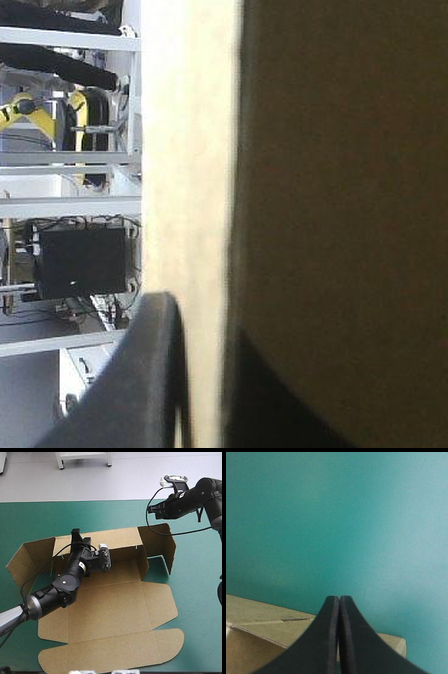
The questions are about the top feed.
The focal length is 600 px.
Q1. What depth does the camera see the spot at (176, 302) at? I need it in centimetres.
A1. 11.2 centimetres.

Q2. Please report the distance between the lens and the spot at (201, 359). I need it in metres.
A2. 0.096 metres.

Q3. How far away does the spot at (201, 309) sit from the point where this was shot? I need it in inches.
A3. 3.9 inches.

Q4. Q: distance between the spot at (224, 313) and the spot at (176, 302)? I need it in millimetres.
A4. 23 millimetres.

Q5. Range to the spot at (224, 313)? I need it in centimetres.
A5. 9.1 centimetres.

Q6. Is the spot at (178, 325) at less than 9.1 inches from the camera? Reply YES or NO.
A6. YES.

